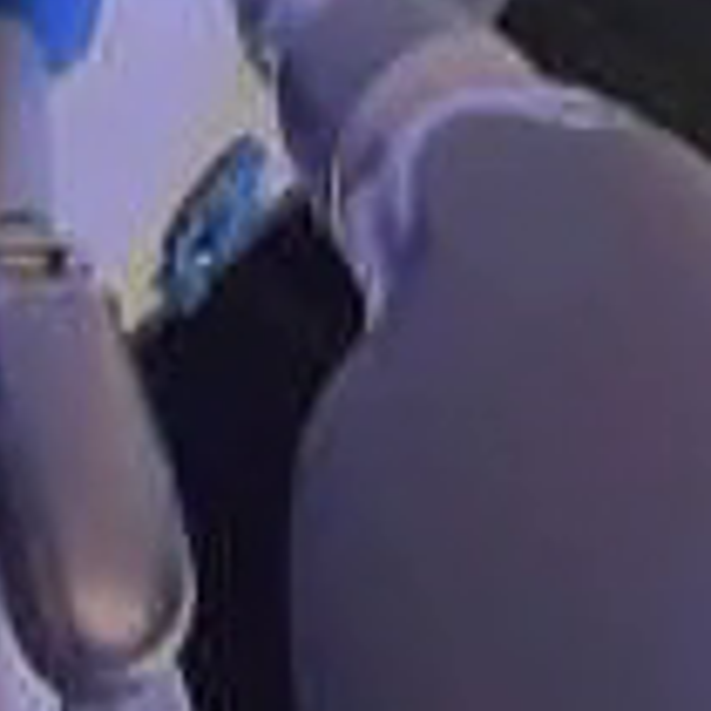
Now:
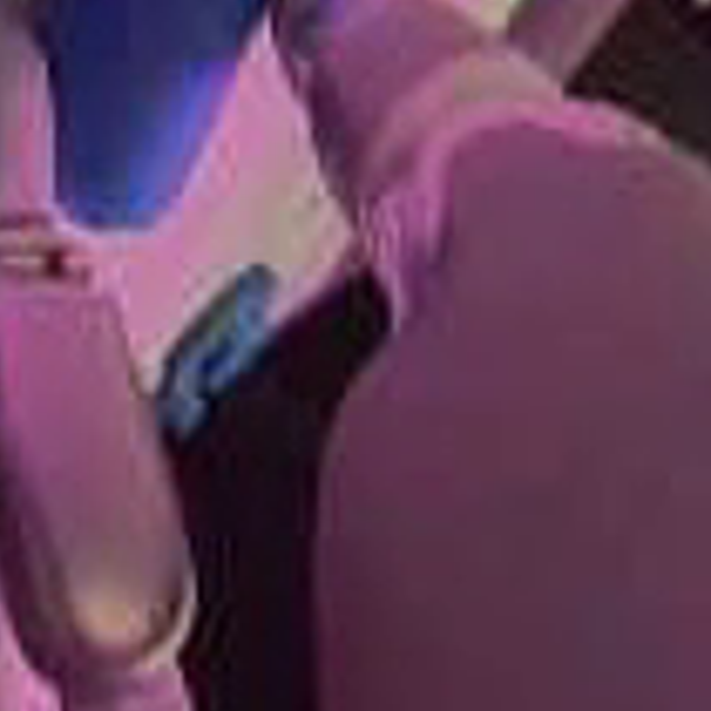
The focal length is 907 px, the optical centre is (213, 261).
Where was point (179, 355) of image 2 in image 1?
[177, 233]
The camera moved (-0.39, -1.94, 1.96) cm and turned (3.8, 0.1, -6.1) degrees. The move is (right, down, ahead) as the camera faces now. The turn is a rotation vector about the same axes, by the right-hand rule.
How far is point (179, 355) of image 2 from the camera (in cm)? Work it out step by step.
In image 1: (177, 233)
Lens distortion: too large to triangulate
Estimated depth: about 37.5 cm
